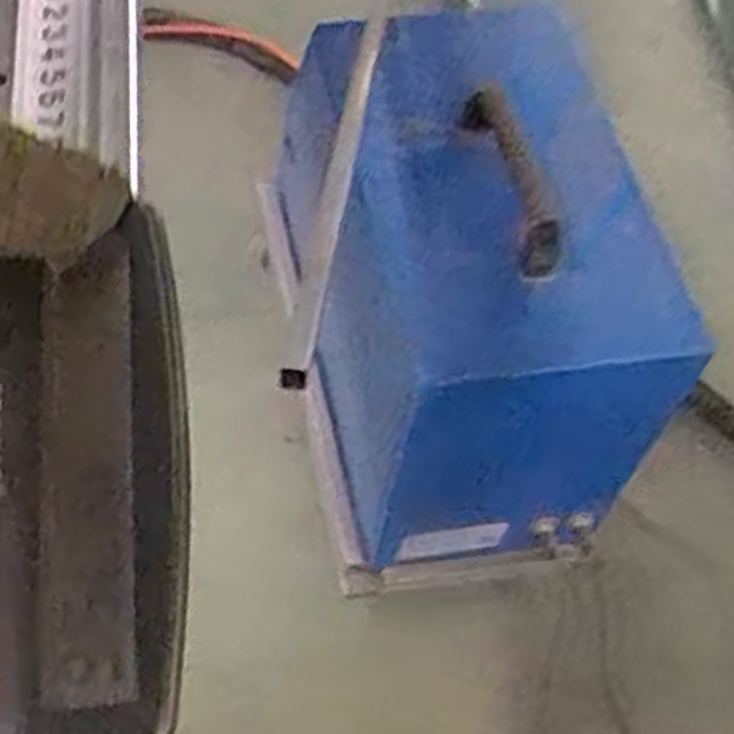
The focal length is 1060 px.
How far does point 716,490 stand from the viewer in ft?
4.248

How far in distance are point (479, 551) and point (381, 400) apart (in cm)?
20.2

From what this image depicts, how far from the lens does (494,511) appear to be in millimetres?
1062

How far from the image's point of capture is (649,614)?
120.4 cm

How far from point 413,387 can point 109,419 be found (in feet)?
2.716

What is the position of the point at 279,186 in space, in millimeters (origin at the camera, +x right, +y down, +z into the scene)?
(-106, -212, 1282)

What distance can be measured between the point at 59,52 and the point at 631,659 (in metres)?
1.010

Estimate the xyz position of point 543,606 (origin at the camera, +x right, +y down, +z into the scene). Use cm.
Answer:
(19.5, 26.7, 118.8)

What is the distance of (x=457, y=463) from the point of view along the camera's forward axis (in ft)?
3.379

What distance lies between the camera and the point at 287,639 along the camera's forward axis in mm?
1125

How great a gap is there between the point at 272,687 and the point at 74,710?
0.963 meters

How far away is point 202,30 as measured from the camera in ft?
5.434

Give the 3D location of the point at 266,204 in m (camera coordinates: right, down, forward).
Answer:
(-0.123, -0.192, 1.295)

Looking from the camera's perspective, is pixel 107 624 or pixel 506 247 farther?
pixel 506 247

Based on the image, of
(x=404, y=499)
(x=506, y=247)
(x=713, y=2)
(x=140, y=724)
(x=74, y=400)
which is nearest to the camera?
(x=140, y=724)

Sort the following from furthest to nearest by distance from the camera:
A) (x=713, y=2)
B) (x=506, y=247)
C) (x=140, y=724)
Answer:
1. (x=713, y=2)
2. (x=506, y=247)
3. (x=140, y=724)

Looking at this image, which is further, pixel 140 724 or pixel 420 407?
pixel 420 407

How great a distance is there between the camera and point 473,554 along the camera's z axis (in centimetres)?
114.5

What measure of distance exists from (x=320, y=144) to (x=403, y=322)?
0.267 meters

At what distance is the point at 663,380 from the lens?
896 mm

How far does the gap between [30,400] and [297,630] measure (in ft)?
3.111

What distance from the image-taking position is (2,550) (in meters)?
0.209

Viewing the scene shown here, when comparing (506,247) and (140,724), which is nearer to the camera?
(140,724)
